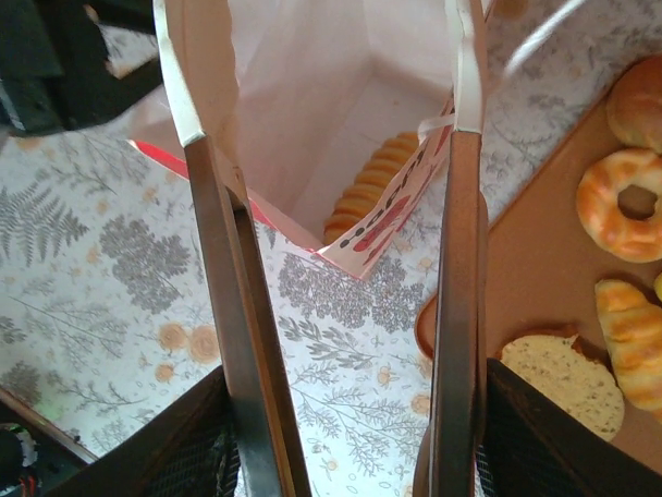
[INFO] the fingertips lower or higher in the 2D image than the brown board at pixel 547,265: Lower
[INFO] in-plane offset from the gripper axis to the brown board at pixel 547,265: 19 cm to the right, 13 cm down
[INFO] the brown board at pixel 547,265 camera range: 40 cm
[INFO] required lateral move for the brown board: Right
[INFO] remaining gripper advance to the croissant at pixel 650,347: 19 cm
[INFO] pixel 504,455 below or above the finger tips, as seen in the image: Below
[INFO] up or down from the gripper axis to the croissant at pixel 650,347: Down
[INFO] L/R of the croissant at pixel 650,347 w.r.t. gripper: Right
